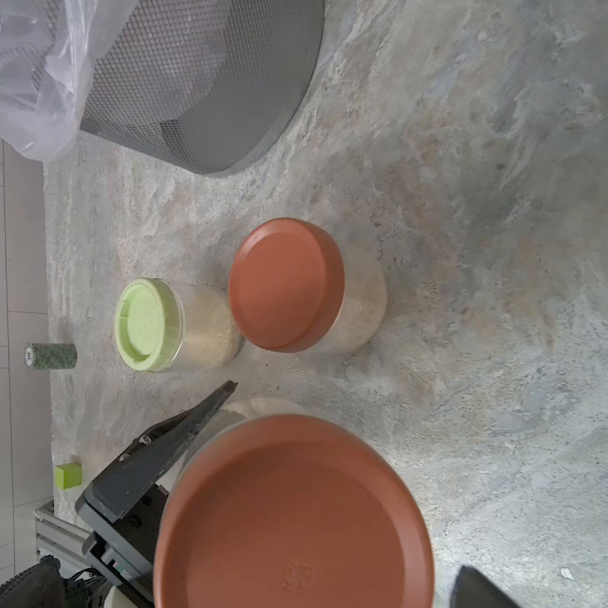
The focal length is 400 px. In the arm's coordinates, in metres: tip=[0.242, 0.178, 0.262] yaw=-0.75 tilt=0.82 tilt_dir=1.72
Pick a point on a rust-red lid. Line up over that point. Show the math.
Rust-red lid: at (293, 561)
Going straight down, the gripper lands at: (478, 437)
Error right in the image ≈ -0.002 m
Error up in the image ≈ -0.003 m
Image right, in the arm's axes = (cos(yaw), sin(yaw)) = (cos(-0.75), sin(-0.75)) = (0.732, -0.682)
Image up, in the arm's axes = (-sin(yaw), cos(yaw)) = (0.682, 0.732)
Move = error right × image right + error up × image up = -0.002 × (0.732, -0.682) + (-0.003) × (0.682, 0.732) = (-0.004, -0.001) m
Target = tip + move = (0.242, 0.178) + (-0.004, -0.001) = (0.238, 0.177) m
Distance to move = √((-0.004)² + (-0.001)²) = 0.004 m
Lined up before moving (within 0.02 m)? 0.004 < 0.02, so yes
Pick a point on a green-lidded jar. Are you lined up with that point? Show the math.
Green-lidded jar: at (175, 329)
Going straight down, the gripper lands at: (478, 437)
Error right in the image ≈ -0.218 m
Error up in the image ≈ 0.076 m
Image right, in the arm's axes = (cos(yaw), sin(yaw)) = (cos(-0.75), sin(-0.75)) = (0.732, -0.682)
Image up, in the arm's axes = (-sin(yaw), cos(yaw)) = (0.682, 0.732)
Move = error right × image right + error up × image up = -0.218 × (0.732, -0.682) + 0.076 × (0.682, 0.732) = (-0.108, 0.204) m
Target = tip + move = (0.242, 0.178) + (-0.108, 0.204) = (0.134, 0.382) m
Distance to move = √((-0.108)² + 0.204²) = 0.231 m
Lined up (within 0.02 m)? 0.231 ≥ 0.02, so no
